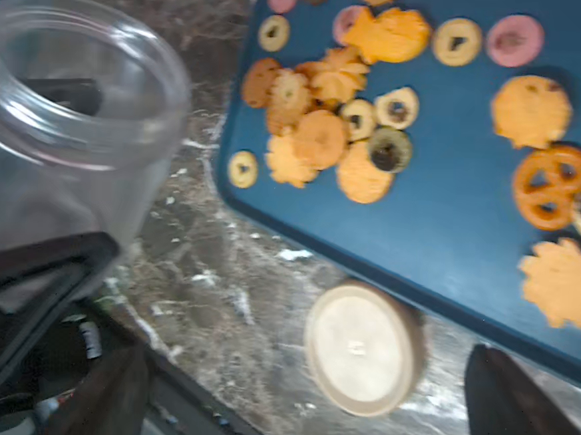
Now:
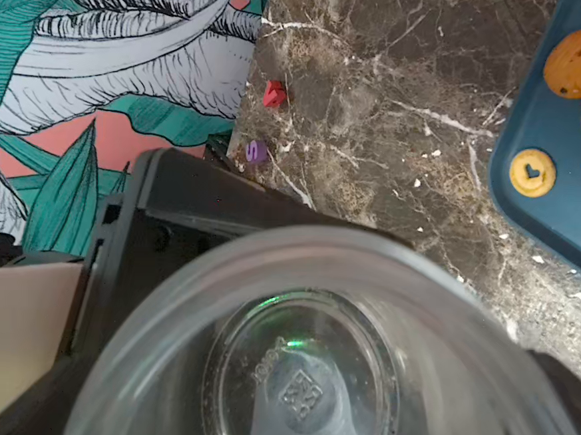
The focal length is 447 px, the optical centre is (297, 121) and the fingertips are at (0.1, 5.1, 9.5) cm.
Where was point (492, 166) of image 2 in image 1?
[219, 170]
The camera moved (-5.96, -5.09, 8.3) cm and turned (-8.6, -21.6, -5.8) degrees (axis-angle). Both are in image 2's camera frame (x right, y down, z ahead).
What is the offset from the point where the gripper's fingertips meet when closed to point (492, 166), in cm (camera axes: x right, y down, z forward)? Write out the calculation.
Match in image 1: (219, 170)
Lens distortion: small
Without the rotation = (219, 170) rotated by (8.6, 21.6, 5.8) degrees = (388, 103)
Disparity in x = 388 − 492 = -104 px
Pixels from centre = 388 − 297 = 91 px
Depth = (focal length × move right − pixels from centre × move ahead) ÷ disparity = (447 × (-5.96) − 91 × 8.3) ÷ (-104) = (-2664.12 − 755.3) ÷ (-104) = -3419.42 ÷ (-104) = 32.9 cm
Right of the camera ≈ 14.4 cm
Down from the camera ≈ 3.1 cm
Offset = (right, down, depth) − fingertips = (14.4, 3.1, 32.9) − (0.1, 5.1, 9.5) = (14.3, -2.0, 23.4) cm
Is that point where the fingertips would close? no
